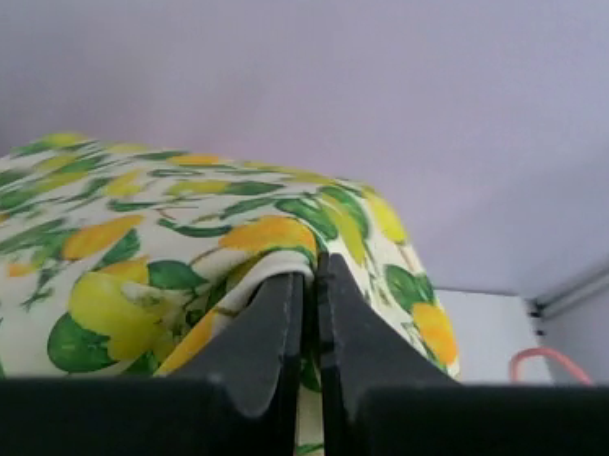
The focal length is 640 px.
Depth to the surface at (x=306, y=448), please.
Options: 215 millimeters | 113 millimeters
113 millimeters

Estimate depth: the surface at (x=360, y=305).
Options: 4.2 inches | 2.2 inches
4.2 inches

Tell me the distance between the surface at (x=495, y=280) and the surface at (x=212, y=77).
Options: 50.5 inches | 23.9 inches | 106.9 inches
23.9 inches

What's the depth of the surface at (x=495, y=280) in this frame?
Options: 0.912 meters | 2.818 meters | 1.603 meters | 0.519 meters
0.912 meters

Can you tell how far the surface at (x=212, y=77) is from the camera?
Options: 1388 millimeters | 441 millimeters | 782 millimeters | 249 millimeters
441 millimeters

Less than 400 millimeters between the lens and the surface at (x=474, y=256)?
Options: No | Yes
No

